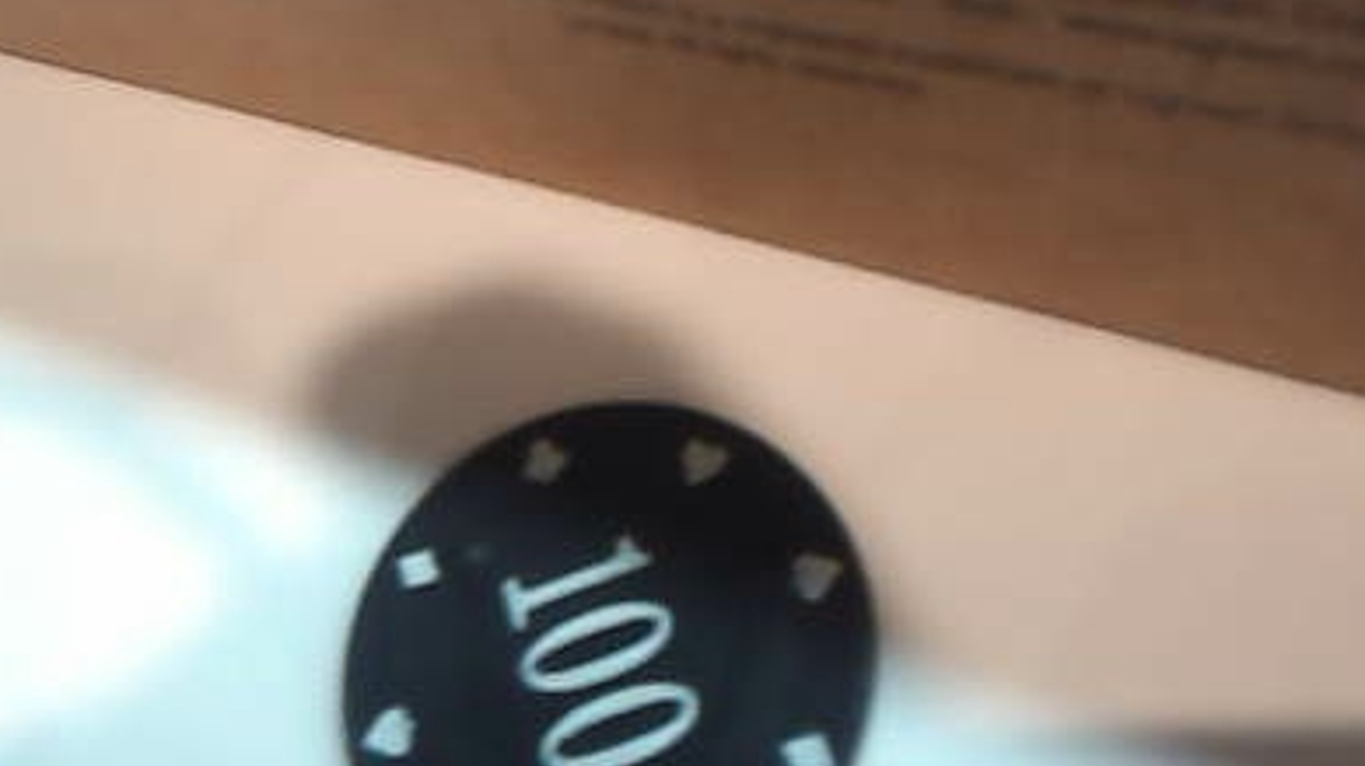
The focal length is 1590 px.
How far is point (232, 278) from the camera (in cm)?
13.9
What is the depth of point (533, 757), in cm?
10.9
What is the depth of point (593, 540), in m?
0.12
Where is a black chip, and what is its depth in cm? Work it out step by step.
Location: (614, 652)
Edge pixels: (358, 612), (857, 737)
Span in pixels = √((857 − 358)² + (737 − 612)²) = 514 px
True span ≈ 3.7 cm
Depth = focal length × true span / span in pixels = 1590 × 3.7 / 514 = 11.4 cm
